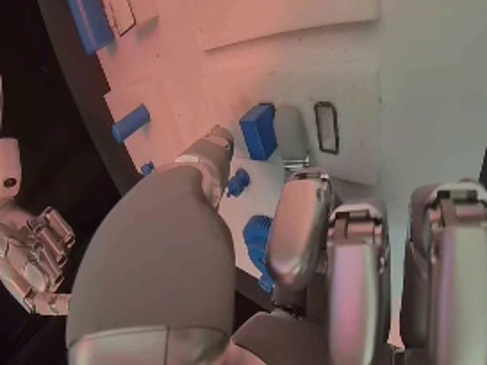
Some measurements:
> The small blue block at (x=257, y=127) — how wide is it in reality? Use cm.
1.9 cm
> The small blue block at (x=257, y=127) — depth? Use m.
0.132 m
